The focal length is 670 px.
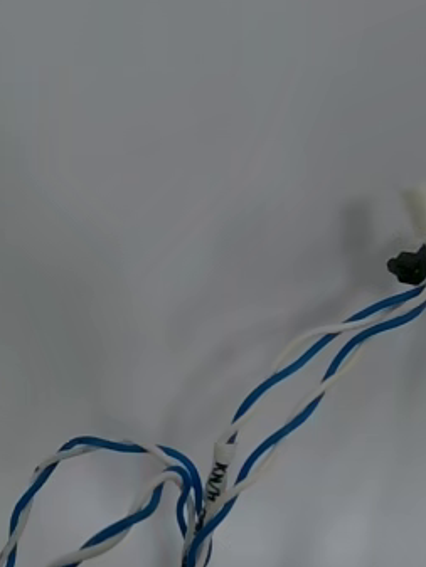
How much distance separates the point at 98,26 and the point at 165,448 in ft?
0.23

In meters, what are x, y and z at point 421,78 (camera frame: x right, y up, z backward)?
(0.033, 0.032, -0.105)

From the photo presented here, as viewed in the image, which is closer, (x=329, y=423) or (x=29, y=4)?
(x=29, y=4)

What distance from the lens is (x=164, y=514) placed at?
0.12 meters

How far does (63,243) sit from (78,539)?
0.06 meters

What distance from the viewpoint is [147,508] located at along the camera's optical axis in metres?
0.12

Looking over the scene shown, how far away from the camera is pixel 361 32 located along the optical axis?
0.337ft

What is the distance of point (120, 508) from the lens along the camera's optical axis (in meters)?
0.12

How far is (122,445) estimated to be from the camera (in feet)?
0.39

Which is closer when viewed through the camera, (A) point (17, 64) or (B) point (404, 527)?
(A) point (17, 64)

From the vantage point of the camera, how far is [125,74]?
0.334ft

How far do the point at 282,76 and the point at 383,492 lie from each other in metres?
0.08

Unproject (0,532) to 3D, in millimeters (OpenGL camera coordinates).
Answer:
(-39, -46, -121)

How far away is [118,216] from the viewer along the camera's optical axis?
107 millimetres

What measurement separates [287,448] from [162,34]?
7.3 centimetres

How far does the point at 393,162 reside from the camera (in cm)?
10.8

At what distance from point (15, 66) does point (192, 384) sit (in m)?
0.06

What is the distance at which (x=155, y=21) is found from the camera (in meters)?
0.10

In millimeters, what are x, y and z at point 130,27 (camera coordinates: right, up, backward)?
(-13, 39, -100)

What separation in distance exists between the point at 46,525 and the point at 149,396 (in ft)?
0.10
